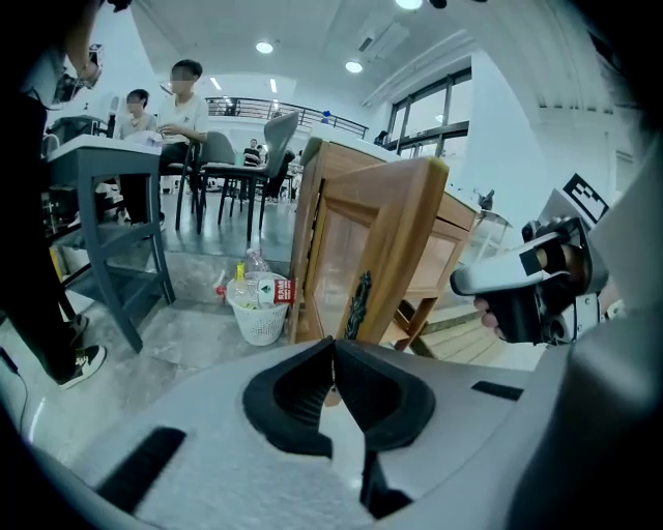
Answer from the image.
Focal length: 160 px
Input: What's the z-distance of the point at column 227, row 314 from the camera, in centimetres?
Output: Close to 70.6 centimetres.
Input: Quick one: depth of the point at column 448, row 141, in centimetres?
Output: The camera is 245.2 centimetres from the point at column 448, row 141.
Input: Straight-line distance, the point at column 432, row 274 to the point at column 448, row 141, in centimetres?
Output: Roughly 401.9 centimetres in a straight line.
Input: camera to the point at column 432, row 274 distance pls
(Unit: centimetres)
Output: About 50.8 centimetres from the camera.
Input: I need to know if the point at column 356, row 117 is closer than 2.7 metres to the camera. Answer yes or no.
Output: No
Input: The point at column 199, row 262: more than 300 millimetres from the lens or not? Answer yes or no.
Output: Yes
